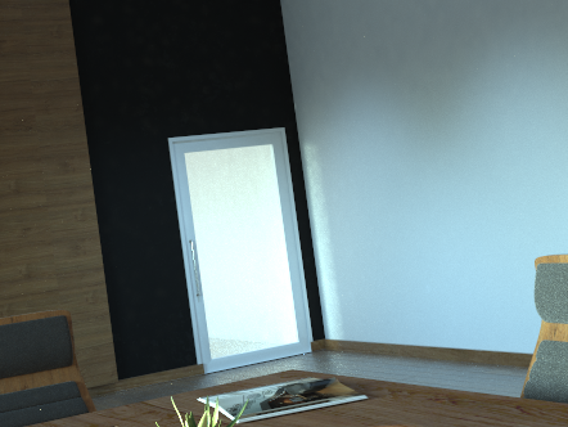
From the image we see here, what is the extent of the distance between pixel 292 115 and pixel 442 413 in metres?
8.19

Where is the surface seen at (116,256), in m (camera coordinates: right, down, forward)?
(-1.47, 0.38, 10.07)

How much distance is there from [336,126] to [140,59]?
1.86 metres

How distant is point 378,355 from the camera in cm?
1001

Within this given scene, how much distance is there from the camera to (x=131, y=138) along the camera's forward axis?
33.4 ft

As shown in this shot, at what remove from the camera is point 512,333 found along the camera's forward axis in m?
8.46

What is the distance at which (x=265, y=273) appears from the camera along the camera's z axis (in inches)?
424

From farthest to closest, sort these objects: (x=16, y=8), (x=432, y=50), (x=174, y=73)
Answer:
(x=174, y=73), (x=16, y=8), (x=432, y=50)

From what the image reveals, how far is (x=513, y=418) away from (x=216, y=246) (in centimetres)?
790

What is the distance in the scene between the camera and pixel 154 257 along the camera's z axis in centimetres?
1023

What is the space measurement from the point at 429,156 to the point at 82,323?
328cm

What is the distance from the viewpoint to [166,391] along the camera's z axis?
9.62m

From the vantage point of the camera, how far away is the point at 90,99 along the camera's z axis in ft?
32.9

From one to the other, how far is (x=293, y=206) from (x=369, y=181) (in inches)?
45.8

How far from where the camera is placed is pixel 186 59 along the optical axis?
10.5 meters

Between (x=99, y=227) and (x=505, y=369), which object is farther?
(x=99, y=227)

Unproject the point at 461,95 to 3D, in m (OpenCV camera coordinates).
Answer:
(1.36, -0.90, 8.64)

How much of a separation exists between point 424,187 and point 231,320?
2.43 meters

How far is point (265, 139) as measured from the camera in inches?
426

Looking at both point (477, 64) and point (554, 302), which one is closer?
point (554, 302)

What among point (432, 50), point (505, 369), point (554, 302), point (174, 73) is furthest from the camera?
point (174, 73)

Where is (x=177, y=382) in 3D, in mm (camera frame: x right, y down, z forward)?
(-928, 1482, 10068)

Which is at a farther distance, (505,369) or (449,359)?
(449,359)
